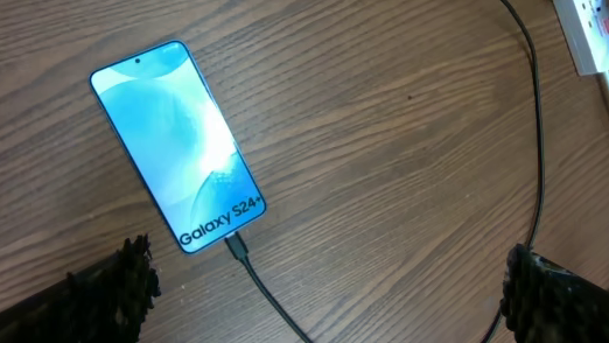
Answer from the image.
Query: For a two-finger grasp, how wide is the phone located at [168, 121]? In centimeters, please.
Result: Close to 7.4 cm.
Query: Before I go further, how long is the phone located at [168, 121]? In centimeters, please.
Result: Probably 15.5 cm.
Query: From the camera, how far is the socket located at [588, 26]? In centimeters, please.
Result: It's about 43.9 cm away.
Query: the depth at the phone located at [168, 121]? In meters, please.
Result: 0.293 m or so.
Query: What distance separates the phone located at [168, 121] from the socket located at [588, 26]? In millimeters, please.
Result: Around 466 mm, point to point.
